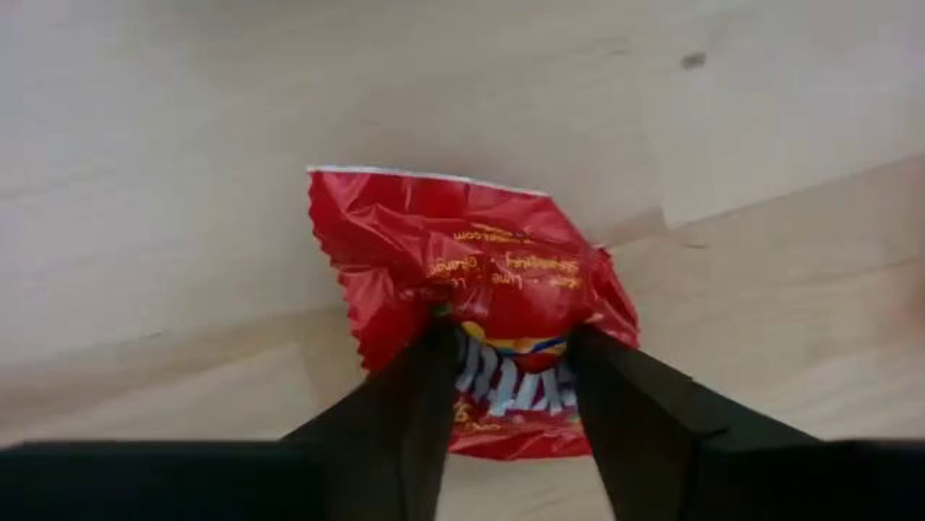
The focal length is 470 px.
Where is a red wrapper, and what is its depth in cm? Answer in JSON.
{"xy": [460, 246], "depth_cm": 8.6}
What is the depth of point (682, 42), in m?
0.10
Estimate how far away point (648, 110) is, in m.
0.10
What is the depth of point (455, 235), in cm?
8.7
